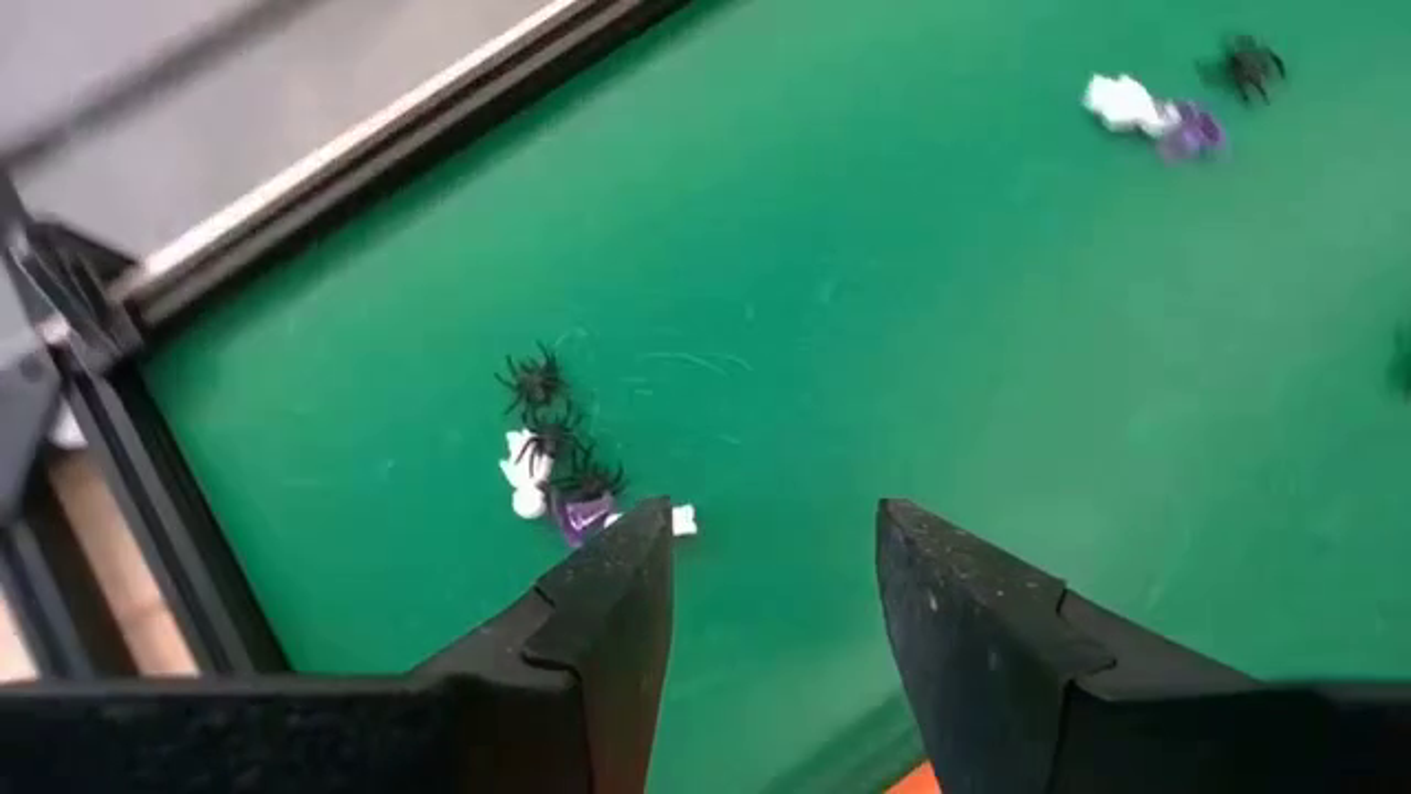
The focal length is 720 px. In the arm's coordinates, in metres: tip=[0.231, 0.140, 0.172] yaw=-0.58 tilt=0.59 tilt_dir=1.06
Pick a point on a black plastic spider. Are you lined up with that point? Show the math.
Black plastic spider: pixel (536, 384)
Going straight down, the gripper lands at: (761, 558)
Offset right in the image ~ -0.093 m
Offset up in the image ~ 0.071 m
Image right, in the arm's axes = (cos(yaw), sin(yaw)) = (cos(-0.58), sin(-0.58)) = (0.836, -0.548)
Image up, in the arm's axes = (-sin(yaw), cos(yaw)) = (0.548, 0.836)
Move = offset right * image right + offset up * image up = -0.093 * (0.836, -0.548) + 0.071 * (0.548, 0.836) = (-0.039, 0.110) m
Goal = tip + move = (0.231, 0.140) + (-0.039, 0.110) = (0.192, 0.250) m
Distance to move = sqrt((-0.039)**2 + 0.110**2) = 0.117 m
Lined up (within 0.02 m)? 0.117 >= 0.02, so no
